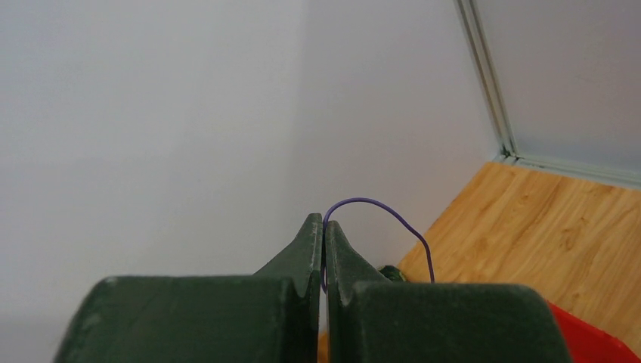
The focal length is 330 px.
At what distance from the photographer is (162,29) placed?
43.7cm

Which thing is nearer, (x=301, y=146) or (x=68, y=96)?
(x=68, y=96)

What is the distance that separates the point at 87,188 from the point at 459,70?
76.0cm

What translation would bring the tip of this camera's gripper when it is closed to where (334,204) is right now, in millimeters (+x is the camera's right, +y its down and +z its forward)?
(17, 21, 514)

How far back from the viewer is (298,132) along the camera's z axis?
58.5 cm

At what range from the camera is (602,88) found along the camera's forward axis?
629 millimetres

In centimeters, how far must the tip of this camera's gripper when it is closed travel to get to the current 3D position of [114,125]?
41.8

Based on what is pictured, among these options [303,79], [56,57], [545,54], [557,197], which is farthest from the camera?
[557,197]

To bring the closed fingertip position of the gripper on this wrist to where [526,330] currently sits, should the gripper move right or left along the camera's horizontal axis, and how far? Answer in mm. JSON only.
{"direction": "right", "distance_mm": 20}

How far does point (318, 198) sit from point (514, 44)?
0.54 meters

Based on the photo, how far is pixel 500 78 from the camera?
774 mm

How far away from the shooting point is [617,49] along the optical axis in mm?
569

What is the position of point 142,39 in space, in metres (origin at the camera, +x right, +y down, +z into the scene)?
(-0.244, -0.192, 0.428)

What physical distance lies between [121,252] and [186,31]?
1.102ft

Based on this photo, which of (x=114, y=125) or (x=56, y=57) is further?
(x=114, y=125)

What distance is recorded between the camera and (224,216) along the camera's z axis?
552mm

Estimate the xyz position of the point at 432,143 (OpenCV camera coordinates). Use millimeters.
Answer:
(251, -98, 768)

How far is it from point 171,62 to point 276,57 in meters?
0.16

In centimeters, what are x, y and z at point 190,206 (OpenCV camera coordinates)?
(-21.6, 3.4, 51.9)

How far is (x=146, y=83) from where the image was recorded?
444 mm

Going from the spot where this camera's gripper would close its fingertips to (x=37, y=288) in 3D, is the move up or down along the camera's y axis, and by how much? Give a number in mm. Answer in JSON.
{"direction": "down", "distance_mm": 122}

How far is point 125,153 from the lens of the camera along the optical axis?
45.3 cm

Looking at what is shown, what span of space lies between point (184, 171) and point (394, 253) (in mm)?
513

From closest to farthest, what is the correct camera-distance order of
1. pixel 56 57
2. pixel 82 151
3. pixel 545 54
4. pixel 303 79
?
pixel 56 57
pixel 82 151
pixel 303 79
pixel 545 54

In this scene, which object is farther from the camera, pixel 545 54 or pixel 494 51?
pixel 494 51

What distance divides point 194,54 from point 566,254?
73.6cm

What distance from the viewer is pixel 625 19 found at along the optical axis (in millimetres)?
533
